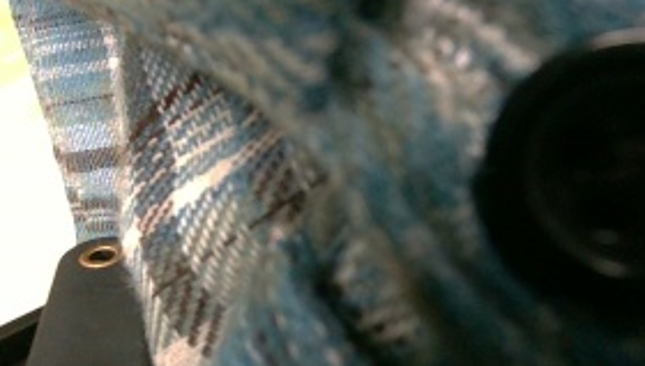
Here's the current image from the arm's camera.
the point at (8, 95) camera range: 9.3 inches
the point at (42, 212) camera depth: 8.9 inches
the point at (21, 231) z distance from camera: 8.8 inches
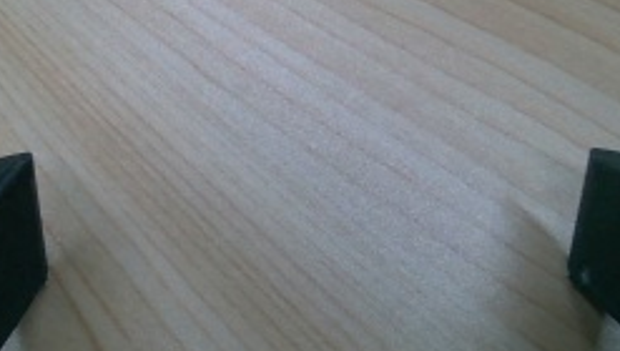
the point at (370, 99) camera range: 5.8 inches
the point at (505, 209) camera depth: 5.5 inches
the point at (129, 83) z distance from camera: 5.6 inches
